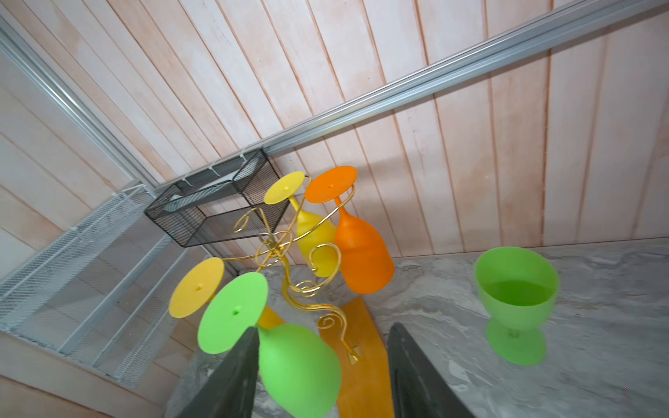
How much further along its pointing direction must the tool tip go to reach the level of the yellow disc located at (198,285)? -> 6 in
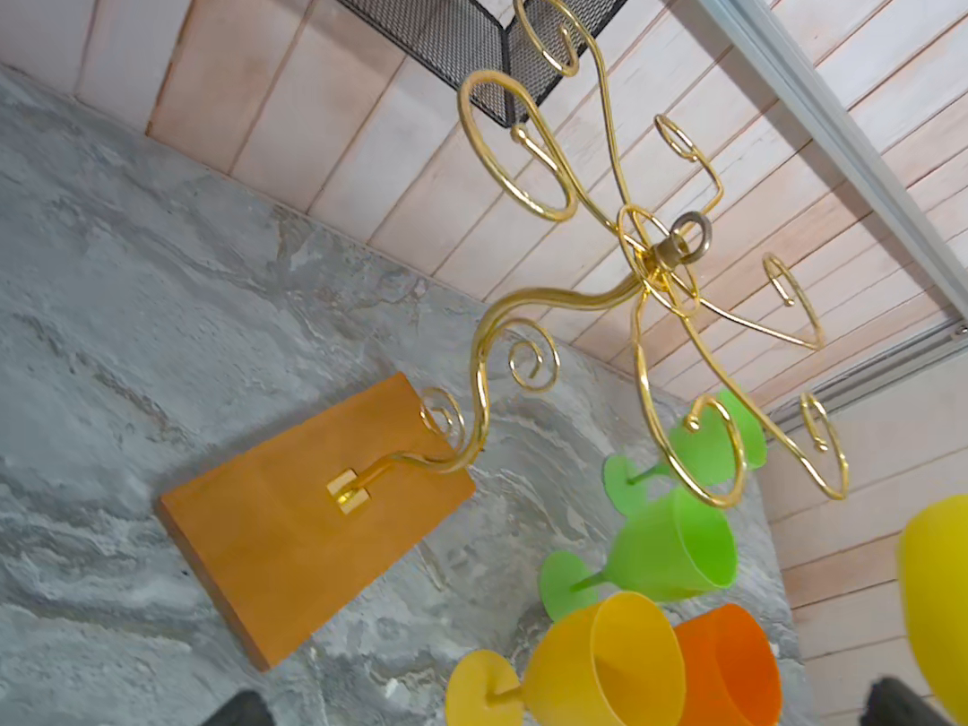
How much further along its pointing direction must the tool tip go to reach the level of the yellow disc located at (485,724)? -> 9 in
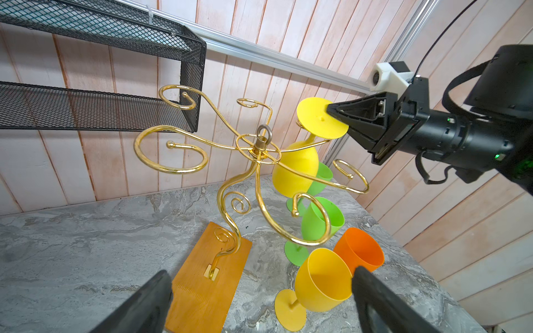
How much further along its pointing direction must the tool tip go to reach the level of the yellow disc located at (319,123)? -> 7 in
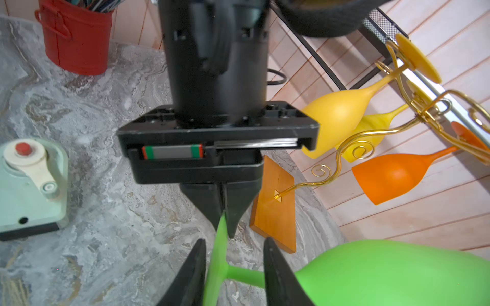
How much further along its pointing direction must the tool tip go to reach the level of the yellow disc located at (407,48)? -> 6 in
